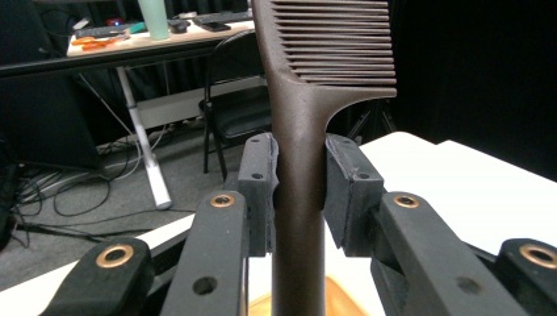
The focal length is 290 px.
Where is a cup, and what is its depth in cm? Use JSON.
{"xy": [155, 26], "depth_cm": 97.1}
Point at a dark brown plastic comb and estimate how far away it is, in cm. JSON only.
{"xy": [323, 38], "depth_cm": 10.2}
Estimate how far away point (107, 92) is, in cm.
157.3
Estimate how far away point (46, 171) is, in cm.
159.9
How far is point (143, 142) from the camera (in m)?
1.489
